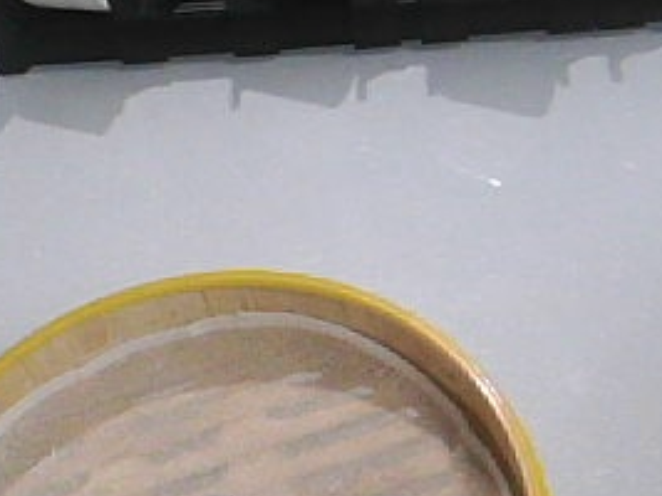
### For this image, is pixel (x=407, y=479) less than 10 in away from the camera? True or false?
False.

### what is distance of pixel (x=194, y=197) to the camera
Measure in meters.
About 0.563 m.

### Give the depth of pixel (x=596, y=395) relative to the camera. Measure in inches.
About 18.5 in.

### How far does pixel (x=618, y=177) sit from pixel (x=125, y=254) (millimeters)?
About 222 mm.

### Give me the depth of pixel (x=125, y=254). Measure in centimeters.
About 54.6 cm.

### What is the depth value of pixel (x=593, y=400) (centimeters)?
About 46.8 cm.

